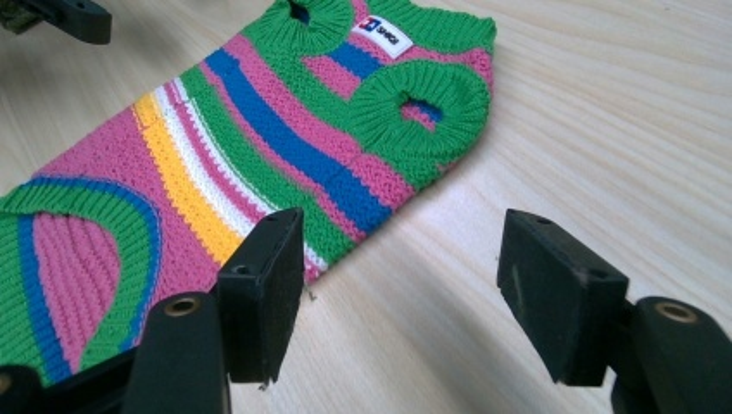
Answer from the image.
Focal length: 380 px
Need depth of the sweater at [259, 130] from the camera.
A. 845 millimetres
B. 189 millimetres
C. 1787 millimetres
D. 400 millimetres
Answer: B
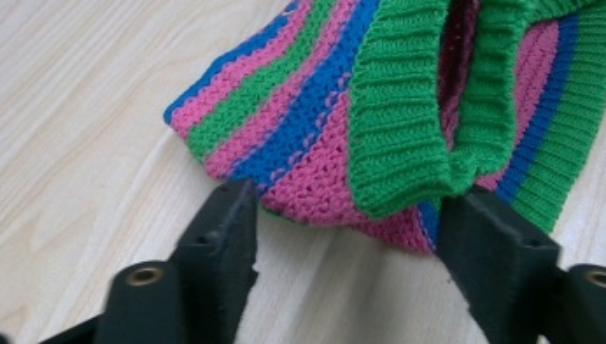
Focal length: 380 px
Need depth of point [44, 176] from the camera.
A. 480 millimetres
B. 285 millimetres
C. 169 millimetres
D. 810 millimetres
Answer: C
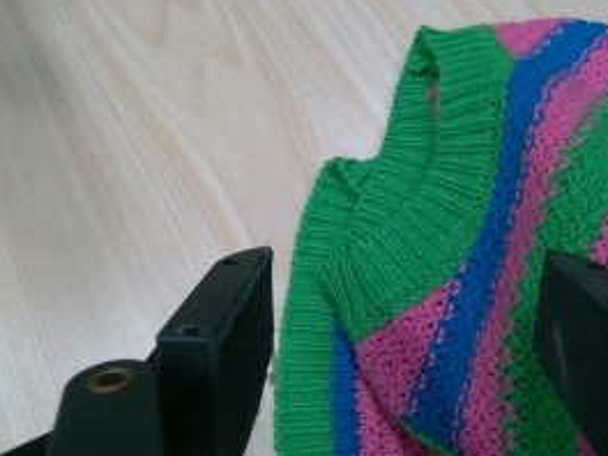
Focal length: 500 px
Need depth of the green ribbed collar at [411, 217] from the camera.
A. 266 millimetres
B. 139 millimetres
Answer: B
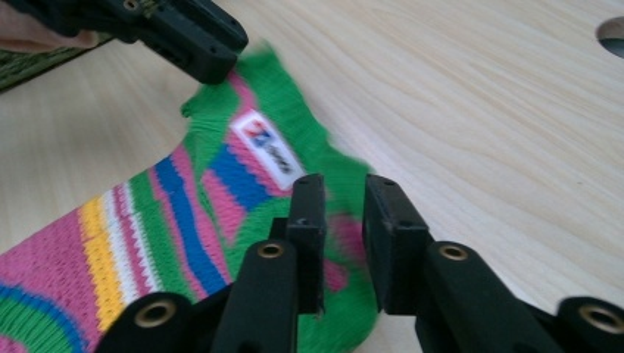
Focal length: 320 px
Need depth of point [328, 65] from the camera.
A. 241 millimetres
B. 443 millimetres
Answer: A
